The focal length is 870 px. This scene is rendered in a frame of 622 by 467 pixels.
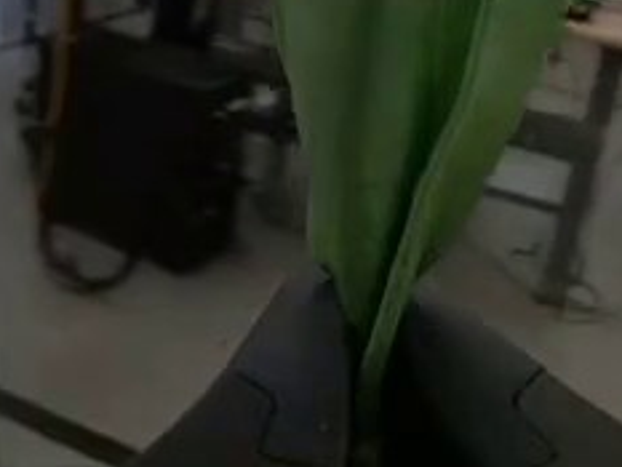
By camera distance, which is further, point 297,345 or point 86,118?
point 86,118

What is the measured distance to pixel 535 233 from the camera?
292.9 cm

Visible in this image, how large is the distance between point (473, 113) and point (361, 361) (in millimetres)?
28

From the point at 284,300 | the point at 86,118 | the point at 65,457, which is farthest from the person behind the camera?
the point at 86,118

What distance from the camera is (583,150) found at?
8.247ft

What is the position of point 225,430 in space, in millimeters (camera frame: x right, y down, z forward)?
(-6, 14, 65)

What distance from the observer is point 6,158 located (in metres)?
2.926

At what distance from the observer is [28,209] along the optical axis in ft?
8.706

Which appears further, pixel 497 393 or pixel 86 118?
pixel 86 118

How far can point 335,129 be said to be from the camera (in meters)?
0.094

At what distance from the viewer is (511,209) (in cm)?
302.5

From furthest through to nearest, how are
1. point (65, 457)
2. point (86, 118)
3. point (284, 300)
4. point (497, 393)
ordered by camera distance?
point (86, 118)
point (65, 457)
point (284, 300)
point (497, 393)

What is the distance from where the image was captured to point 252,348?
0.081m

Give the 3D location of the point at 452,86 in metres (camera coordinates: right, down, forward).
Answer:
(0.015, -0.016, 0.092)

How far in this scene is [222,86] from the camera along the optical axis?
7.355 feet

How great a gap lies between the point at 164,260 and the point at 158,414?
57.5 cm

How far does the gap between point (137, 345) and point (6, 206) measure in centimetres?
79.3

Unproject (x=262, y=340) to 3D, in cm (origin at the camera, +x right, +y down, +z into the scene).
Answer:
(-0.5, 1.0, 8.2)

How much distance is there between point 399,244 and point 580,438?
1.34 inches

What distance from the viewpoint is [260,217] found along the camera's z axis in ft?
9.317

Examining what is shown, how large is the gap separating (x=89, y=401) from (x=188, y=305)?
1.498 ft

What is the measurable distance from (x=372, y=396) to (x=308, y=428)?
26mm
